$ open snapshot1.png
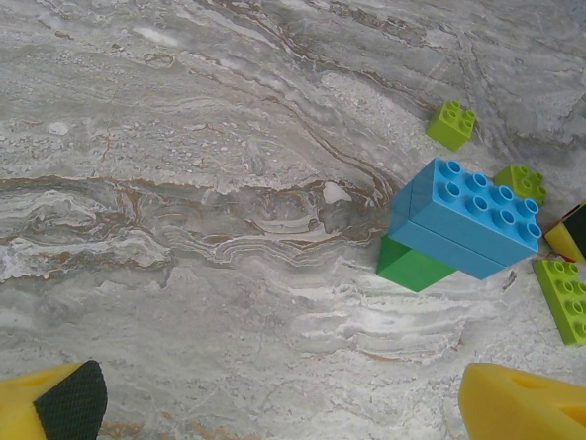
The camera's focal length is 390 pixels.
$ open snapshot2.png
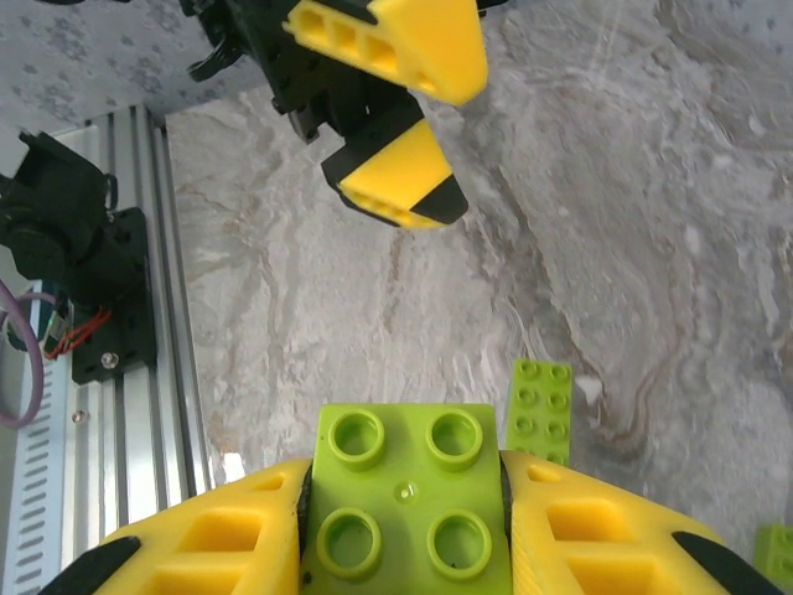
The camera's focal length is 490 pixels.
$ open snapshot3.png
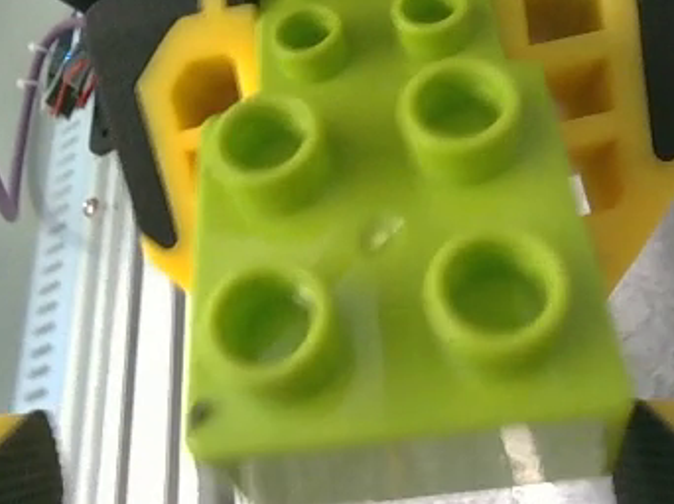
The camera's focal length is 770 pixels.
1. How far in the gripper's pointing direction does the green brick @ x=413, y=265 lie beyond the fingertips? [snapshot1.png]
Close to 13.6 centimeters.
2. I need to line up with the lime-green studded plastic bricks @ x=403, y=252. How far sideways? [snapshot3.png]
About 0.7 centimeters to the right.
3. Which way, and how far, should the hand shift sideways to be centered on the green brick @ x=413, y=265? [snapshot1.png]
8.1 centimeters to the right, roughly.
